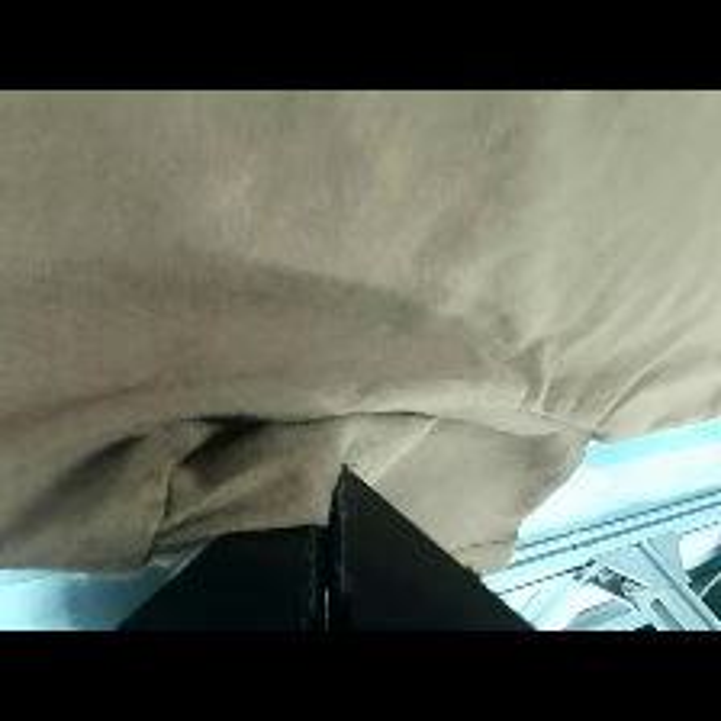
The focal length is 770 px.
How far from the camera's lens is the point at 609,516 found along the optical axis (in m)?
0.389

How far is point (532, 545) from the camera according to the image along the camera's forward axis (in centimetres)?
36.2

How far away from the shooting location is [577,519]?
37.1 centimetres

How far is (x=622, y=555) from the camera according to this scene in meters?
0.388

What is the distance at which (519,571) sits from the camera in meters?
0.357

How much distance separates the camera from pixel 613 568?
1.248ft

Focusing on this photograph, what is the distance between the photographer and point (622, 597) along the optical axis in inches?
15.03

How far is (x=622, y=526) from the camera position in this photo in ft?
1.286

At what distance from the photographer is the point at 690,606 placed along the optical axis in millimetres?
382
